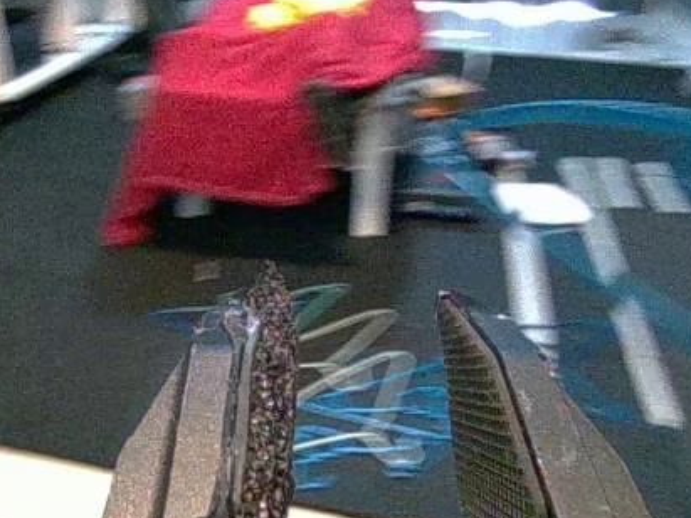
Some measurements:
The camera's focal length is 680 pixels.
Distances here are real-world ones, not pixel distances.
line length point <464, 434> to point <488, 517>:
1.3 centimeters
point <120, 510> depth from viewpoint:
6.9 centimeters
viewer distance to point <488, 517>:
8.7 centimeters
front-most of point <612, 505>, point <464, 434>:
point <612, 505>
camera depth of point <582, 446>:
8.0 centimeters
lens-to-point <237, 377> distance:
8.4 centimeters
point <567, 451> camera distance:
7.9 centimeters
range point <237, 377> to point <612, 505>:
4.3 centimeters
